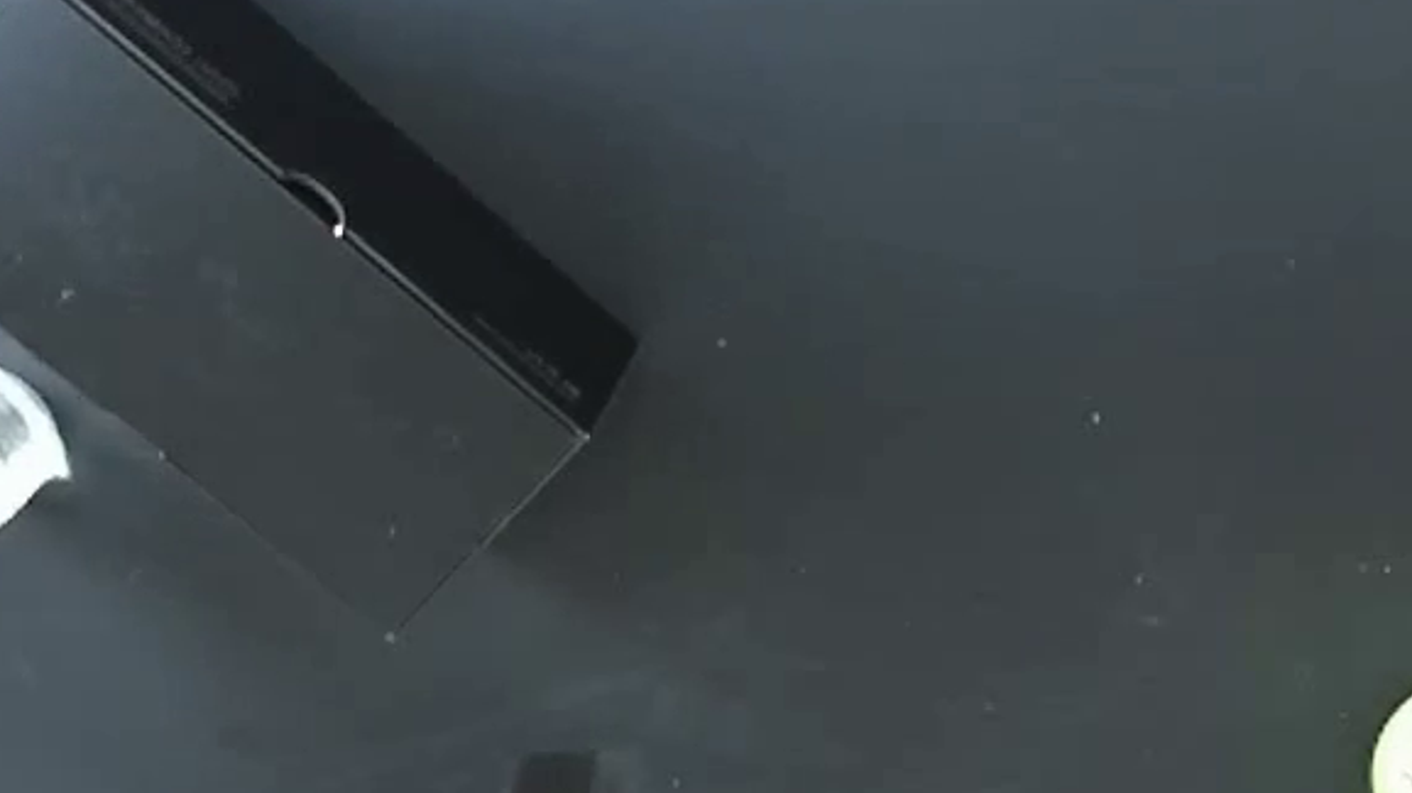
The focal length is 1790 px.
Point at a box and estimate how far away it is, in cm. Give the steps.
Location: (143, 179)
Opposite edges: (115, 414), (364, 102)
Span in the image = sqrt((364 - 115)^2 + (414 - 102)^2) = 399 px
Actual span: about 11.8 cm
Distance = focal length * actual span / span in the image = 1790 * 11.8 / 399 = 52.9 cm
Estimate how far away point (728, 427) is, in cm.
58.9
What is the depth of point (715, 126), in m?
0.539
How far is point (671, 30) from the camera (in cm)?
52.7
